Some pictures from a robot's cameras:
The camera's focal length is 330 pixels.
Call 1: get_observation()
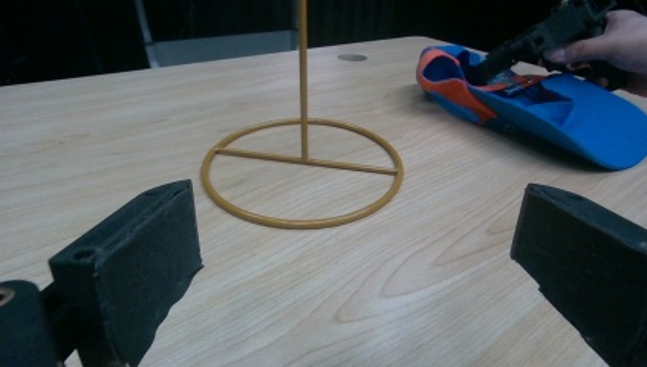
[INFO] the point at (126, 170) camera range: 261mm.
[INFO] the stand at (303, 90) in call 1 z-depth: 241mm.
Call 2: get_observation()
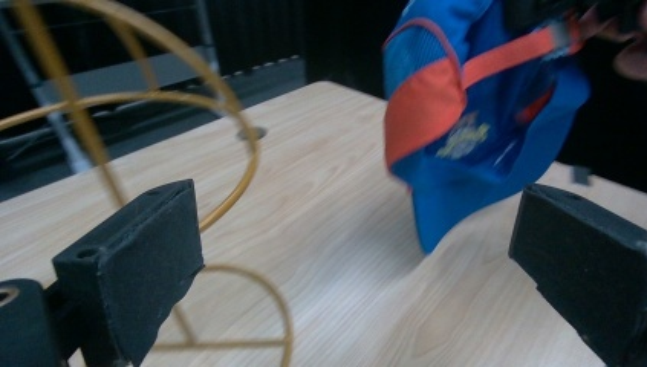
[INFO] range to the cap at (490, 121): 261mm.
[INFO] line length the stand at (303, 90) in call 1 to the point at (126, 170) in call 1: 154mm.
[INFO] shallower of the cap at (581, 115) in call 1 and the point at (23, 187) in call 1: The point at (23, 187) in call 1.
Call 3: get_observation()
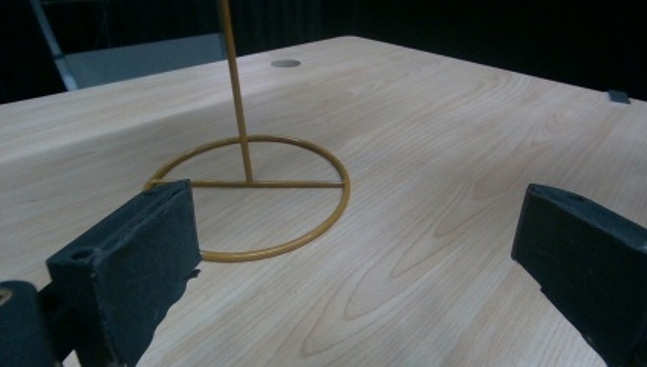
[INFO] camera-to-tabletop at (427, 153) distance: 314mm.
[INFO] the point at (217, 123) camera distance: 363mm.
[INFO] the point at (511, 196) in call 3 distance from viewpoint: 260mm.
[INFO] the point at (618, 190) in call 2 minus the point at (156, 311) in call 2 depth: 349mm.
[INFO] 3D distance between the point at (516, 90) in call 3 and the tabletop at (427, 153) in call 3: 249mm.
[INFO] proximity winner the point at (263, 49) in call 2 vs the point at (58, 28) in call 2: The point at (58, 28) in call 2.
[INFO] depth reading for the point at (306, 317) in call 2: 289mm.
